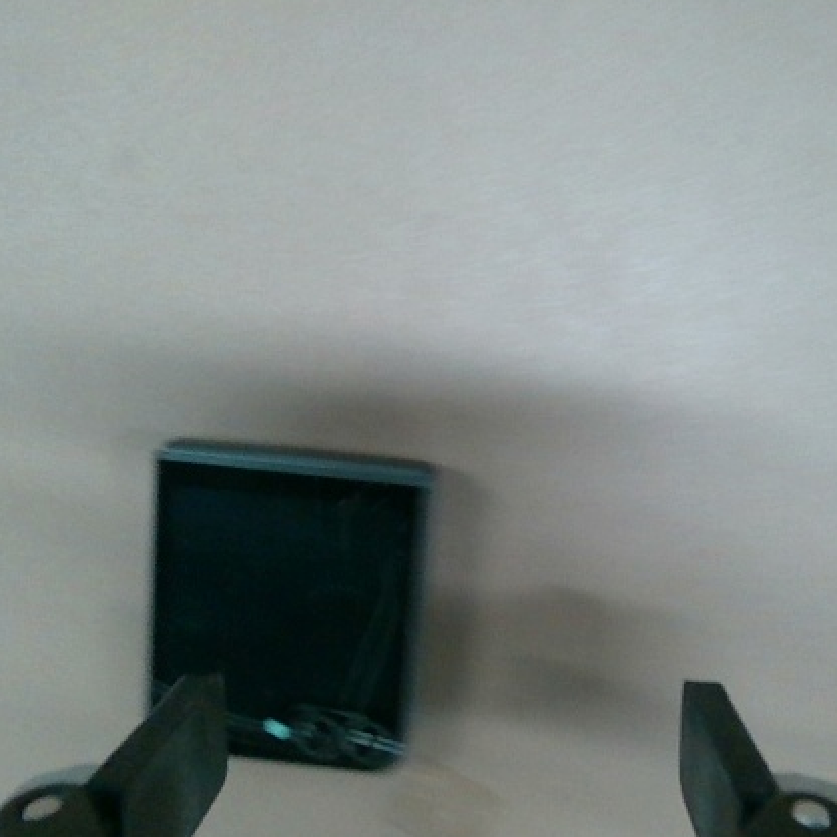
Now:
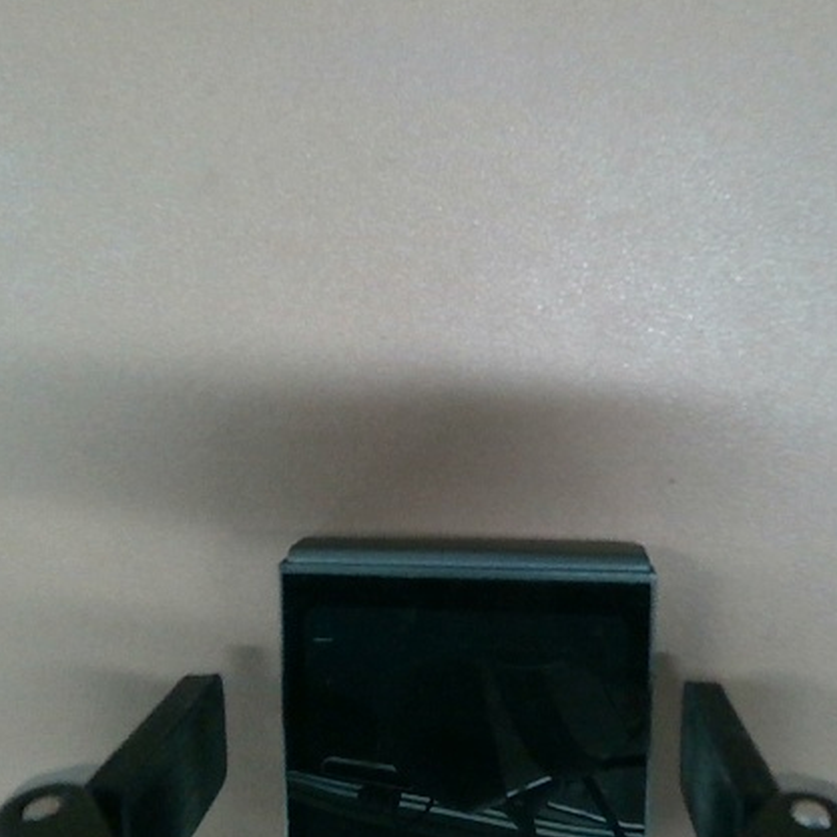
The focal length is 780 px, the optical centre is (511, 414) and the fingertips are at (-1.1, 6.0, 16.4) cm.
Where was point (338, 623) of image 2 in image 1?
[197, 502]
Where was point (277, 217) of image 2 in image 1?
[179, 192]
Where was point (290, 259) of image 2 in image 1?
[185, 226]
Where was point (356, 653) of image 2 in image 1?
[209, 526]
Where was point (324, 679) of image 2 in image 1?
[183, 539]
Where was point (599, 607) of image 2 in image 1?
[380, 497]
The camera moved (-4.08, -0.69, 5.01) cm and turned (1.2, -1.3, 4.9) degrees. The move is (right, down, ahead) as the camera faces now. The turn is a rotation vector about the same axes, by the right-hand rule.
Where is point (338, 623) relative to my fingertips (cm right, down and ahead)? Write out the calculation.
In image 1: (197, 502)
Lens distortion: small
With the camera's turn undone = (197, 502) rotated by (-1.2, 1.3, -4.9) degrees = (226, 543)
Parallax in x = 226 - 338 = -112 px
Pixels from centre = 226 - 511 = -285 px
Depth = (focal length * move right - pixels from centre * move ahead) / parallax = (780 * (-4.08) - (-285) * 5.01) / (-112) = (-3182.4 - (-1427.85)) / (-112) = -1754.55 / (-112) = 15.7 cm
Right of the camera = (x - centre x) * depth / focal length = (338 - 511) * 15.7 / 780 = -3.5 cm
Down from the camera = (y - centre y) * depth / focal length = (623 - 414) * 15.7 / 780 = 4.2 cm
From the fingertips = (right, down, depth) - fingertips = (-3.5, 4.2, 15.7) - (-1.1, 6.0, 16.4) = (-2.4, -1.8, -0.7) cm
If I closed now, would that point be between the fingertips? no
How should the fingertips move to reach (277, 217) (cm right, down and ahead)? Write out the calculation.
In image 1: (179, 192)
Lens distortion: small
With the camera's turn undone = (179, 192) rotated by (-1.2, 1.3, -4.9) degrees = (185, 239)
Parallax in x = 185 - 277 = -92 px
Pixels from centre = 185 - 511 = -326 px
Depth = (focal length * move right - pixels from centre * move ahead) / parallax = (780 * (-4.08) - (-326) * 5.01) / (-92) = (-3182.4 - (-1633.26)) / (-92) = -1549.14 / (-92) = 16.8 cm
Right of the camera = (x - centre x) * depth / focal length = (277 - 511) * 16.8 / 780 = -5.0 cm
Down from the camera = (y - centre y) * depth / focal length = (217 - 414) * 16.8 / 780 = -4.2 cm
From the fingertips = (right, down, depth) - fingertips = (-5.0, -4.2, 16.8) - (-1.1, 6.0, 16.4) = (-3.9, -10.2, 0.4) cm
If I closed now, would that point be between the fingertips? no
